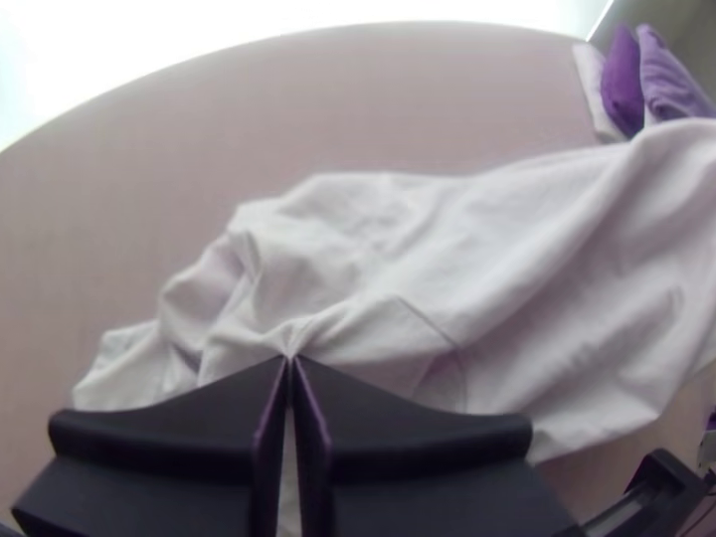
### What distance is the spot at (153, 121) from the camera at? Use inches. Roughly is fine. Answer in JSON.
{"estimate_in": 9}

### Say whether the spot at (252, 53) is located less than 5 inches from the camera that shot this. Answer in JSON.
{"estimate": false}

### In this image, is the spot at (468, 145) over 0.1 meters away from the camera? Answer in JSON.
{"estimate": true}

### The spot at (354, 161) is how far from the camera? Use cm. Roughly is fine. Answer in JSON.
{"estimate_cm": 24}

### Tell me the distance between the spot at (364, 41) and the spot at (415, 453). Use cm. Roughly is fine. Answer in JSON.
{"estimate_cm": 36}

